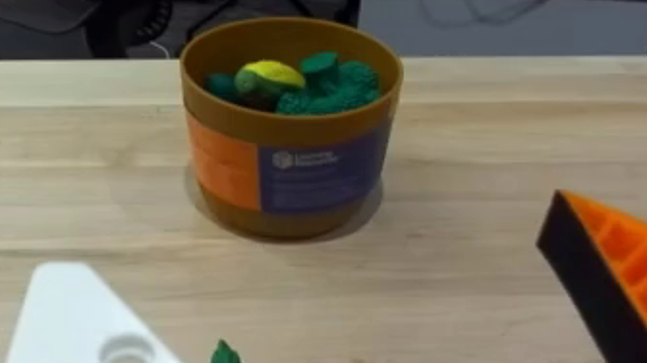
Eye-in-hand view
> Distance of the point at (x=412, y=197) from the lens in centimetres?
50.6cm
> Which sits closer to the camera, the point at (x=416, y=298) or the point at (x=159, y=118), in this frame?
The point at (x=416, y=298)
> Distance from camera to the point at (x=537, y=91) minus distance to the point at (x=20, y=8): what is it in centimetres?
-79.0cm
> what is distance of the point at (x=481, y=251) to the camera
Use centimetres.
46.6cm
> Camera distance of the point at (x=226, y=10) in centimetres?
281.4cm
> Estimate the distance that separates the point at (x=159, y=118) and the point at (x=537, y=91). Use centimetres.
33.1cm
